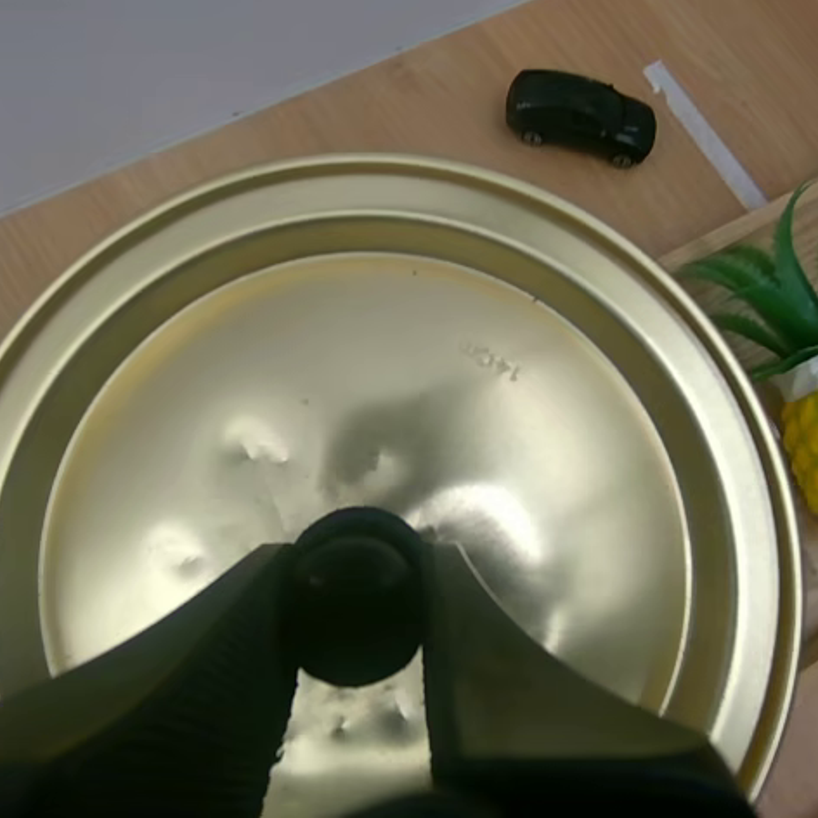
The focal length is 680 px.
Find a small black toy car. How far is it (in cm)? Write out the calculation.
Location: (564, 108)
Edges: (508, 98), (654, 136)
Span in the image = sqrt((654 - 508)^2 + (136 - 98)^2) = 151 px
Physical span: about 6.7 cm
Depth = focal length * physical span / span in the image = 680 * 6.7 / 151 = 30.2 cm
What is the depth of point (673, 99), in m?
0.32
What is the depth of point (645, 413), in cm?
15.9
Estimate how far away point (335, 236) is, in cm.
15.7
